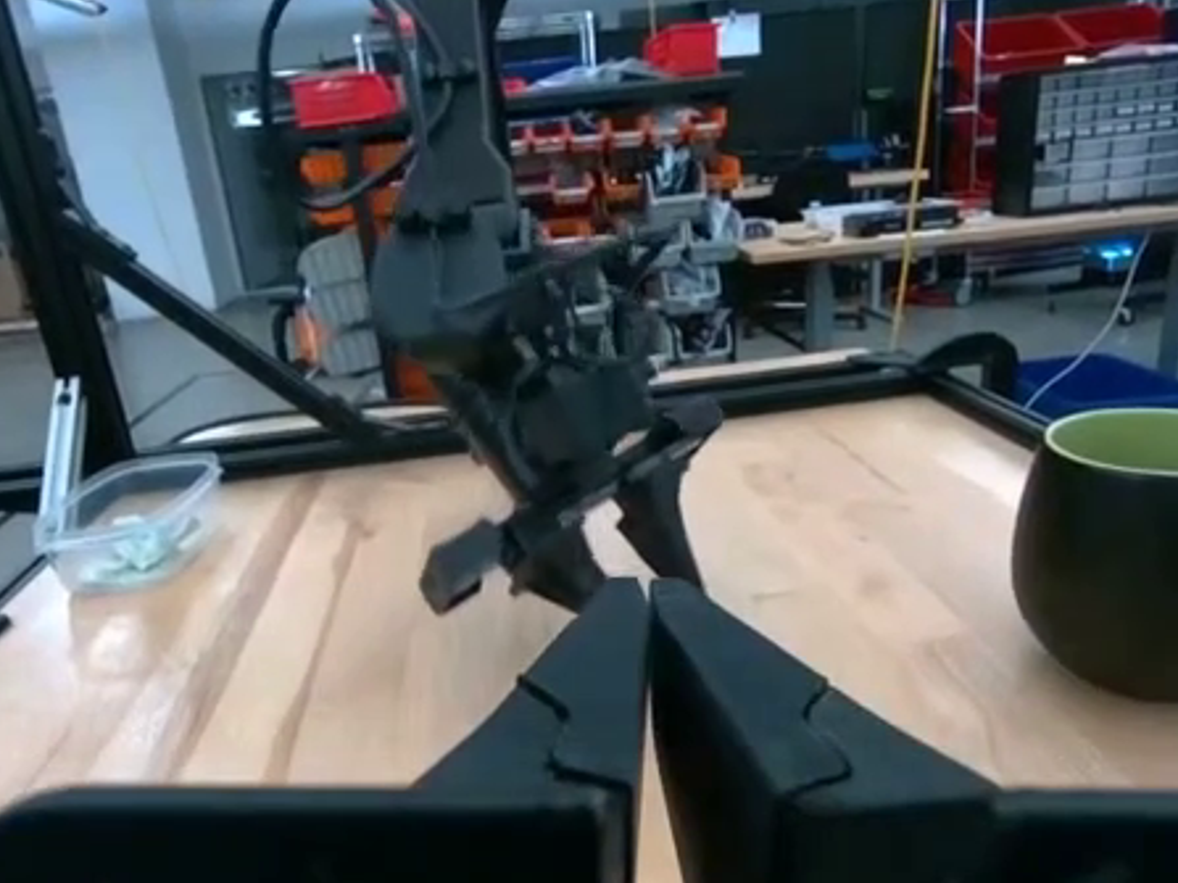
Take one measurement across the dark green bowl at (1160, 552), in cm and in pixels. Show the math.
Real size: about 12.4 cm
Edge pixels: (1160, 409), (1160, 699)
Apparent size = 699 - 409 = 290 px
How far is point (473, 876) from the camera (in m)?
0.04
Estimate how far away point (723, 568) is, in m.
0.50
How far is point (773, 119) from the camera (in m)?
3.54
